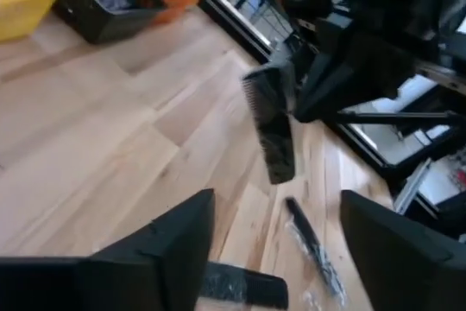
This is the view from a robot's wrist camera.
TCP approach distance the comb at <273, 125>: 5 in
